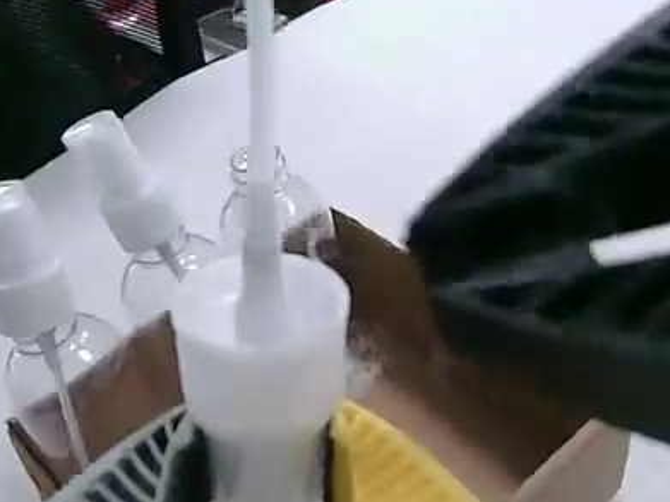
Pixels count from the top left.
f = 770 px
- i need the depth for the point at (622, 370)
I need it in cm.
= 6.9
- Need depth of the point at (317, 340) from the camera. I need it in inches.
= 4.3
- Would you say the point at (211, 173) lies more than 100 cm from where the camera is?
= no
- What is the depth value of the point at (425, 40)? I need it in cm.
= 54.2
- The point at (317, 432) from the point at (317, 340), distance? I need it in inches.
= 0.7
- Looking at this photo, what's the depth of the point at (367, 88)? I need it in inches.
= 20.0
